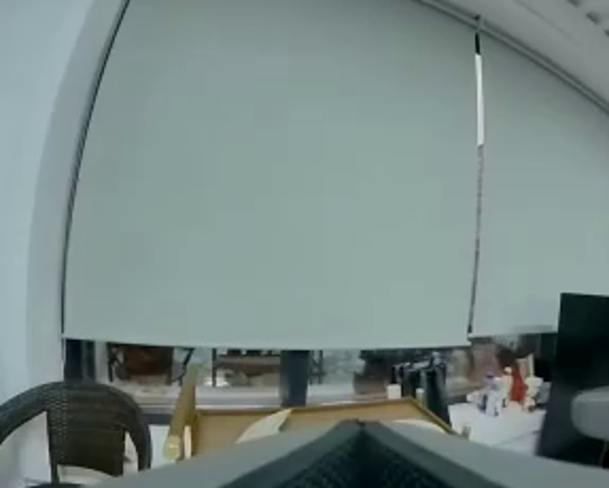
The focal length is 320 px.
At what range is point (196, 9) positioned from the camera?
1.21 metres

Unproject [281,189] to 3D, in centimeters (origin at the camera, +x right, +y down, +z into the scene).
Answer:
(-9.3, -21.1, 125.9)

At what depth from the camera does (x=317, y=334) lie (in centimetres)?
125.9

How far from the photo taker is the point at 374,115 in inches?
54.31

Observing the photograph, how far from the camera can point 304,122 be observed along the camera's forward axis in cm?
129.9

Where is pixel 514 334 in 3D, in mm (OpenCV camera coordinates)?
(1175, 506, 1527)

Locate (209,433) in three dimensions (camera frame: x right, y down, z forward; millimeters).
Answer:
(-248, 462, 718)

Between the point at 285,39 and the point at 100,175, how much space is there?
92.7 cm

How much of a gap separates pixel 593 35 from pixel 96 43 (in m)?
3.00

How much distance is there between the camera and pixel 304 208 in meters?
1.28

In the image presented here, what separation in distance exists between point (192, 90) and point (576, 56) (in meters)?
2.53

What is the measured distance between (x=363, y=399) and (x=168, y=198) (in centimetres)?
128.2

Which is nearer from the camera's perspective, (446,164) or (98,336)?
(98,336)

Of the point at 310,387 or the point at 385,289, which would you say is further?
the point at 310,387

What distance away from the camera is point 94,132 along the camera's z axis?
1.10 meters

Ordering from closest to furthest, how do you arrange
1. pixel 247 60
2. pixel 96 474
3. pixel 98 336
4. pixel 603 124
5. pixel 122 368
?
1. pixel 96 474
2. pixel 98 336
3. pixel 247 60
4. pixel 122 368
5. pixel 603 124

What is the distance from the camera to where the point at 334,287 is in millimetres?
1288

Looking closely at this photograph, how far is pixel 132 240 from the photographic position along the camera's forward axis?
112.1cm

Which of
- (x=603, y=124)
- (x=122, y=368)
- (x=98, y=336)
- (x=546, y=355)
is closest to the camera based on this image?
(x=98, y=336)

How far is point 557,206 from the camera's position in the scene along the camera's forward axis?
5.515 feet

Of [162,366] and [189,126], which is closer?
[189,126]

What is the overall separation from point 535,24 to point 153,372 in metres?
2.99

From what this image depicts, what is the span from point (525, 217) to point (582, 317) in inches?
26.05
